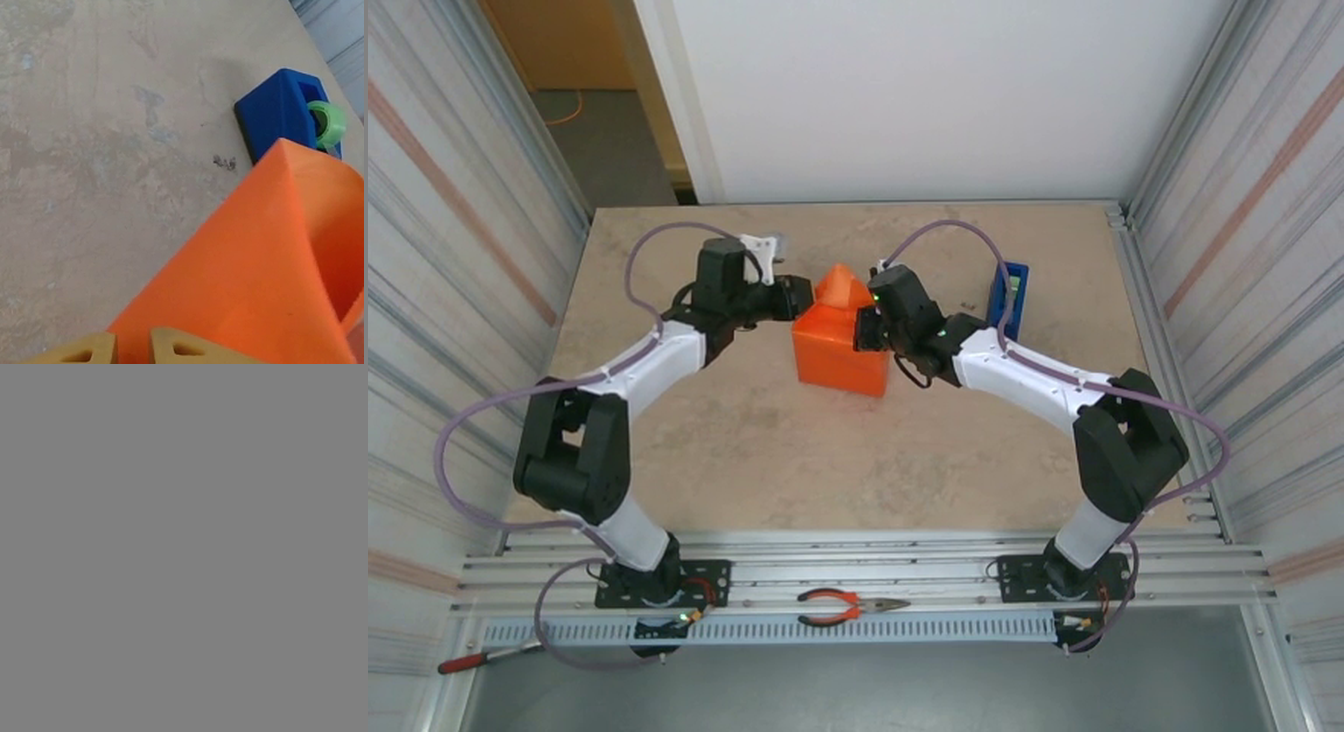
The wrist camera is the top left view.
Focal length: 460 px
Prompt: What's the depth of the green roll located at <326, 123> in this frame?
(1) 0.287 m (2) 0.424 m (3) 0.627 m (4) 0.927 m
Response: (2)

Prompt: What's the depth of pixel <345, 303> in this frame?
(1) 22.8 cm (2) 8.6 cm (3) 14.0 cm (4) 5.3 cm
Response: (3)

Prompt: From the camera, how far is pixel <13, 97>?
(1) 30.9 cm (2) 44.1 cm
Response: (1)

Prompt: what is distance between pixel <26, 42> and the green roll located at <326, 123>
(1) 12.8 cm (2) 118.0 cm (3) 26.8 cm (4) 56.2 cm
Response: (3)

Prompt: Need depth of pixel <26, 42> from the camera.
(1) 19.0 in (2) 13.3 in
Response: (2)

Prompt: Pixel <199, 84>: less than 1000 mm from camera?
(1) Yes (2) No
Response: (1)

